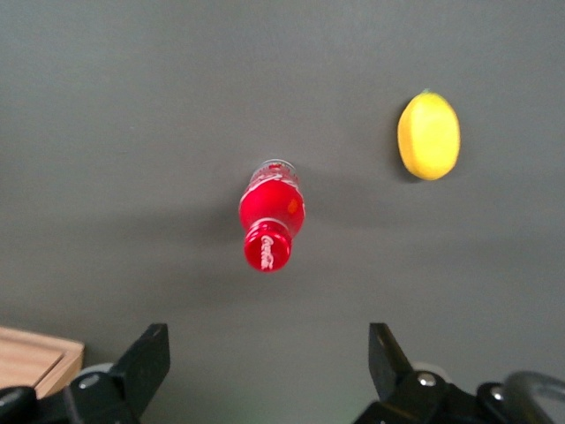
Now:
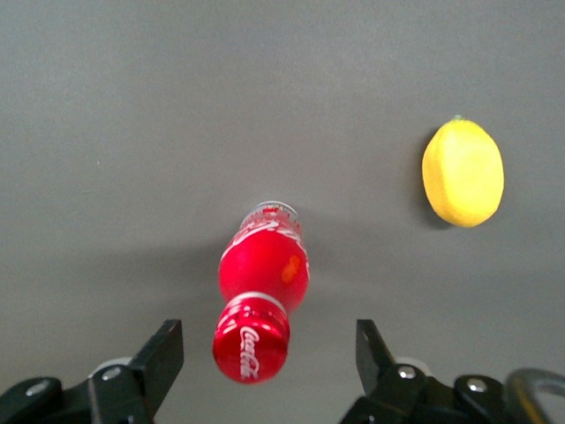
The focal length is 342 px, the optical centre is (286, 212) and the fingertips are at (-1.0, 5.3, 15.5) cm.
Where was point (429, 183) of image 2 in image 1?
[402, 144]
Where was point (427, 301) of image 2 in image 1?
[401, 241]
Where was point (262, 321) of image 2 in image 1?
[275, 233]
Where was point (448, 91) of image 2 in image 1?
[420, 67]
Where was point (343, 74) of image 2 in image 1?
[334, 53]
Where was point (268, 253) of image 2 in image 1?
[275, 195]
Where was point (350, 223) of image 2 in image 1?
[339, 178]
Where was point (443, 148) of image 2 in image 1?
[413, 117]
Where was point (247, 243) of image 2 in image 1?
[260, 189]
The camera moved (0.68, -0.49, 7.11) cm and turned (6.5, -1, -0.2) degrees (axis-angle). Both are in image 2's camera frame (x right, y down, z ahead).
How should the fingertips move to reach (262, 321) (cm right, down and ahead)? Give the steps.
In image 1: (275, 233)
Lens distortion: small
Without the rotation = (275, 233) rotated by (-6.5, 1, 0.2) degrees = (281, 272)
Shift in y = 272 − 321 = -49 px
Pixels from centre = 272 − 212 = 60 px
Depth = (focal length × move down − pixels from centre × move ahead) / shift = (342 × (-0.49) − 60 × 7.11) / (-49) = (-167.58 − 426.6) / (-49) = -594.18 / (-49) = 12.1 cm
Right of the camera = (x − centre x) × depth / focal length = (262 − 286) × 12.1 / 342 = -0.8 cm
Down from the camera = (y − centre y) × depth / focal length = (321 − 212) × 12.1 / 342 = 3.9 cm
Offset = (right, down, depth) − fingertips = (-0.8, 3.9, 12.1) − (-1.0, 5.3, 15.5) = (0.2, -1.4, -3.4) cm
Between the fingers? no
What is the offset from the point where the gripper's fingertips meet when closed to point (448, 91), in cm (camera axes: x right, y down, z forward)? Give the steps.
In image 1: (420, 67)
Lens distortion: small
Without the rotation = (420, 67) rotated by (-6.5, 1, 0.2) degrees = (422, 110)
Shift in x = 422 − 448 = -26 px
Pixels from centre = 422 − 286 = 136 px
Depth = (focal length × move right − pixels from centre × move ahead) / shift = (342 × 0.68 − 136 × 7.11) / (-26) = (232.56 − 966.96) / (-26) = -734.4 / (-26) = 28.2 cm
Right of the camera ≈ 13.5 cm
Down from the camera ≈ -10.1 cm
Offset = (right, down, depth) − fingertips = (13.5, -10.1, 28.2) − (-1.0, 5.3, 15.5) = (14.5, -15.4, 12.7) cm
Between the fingers? no
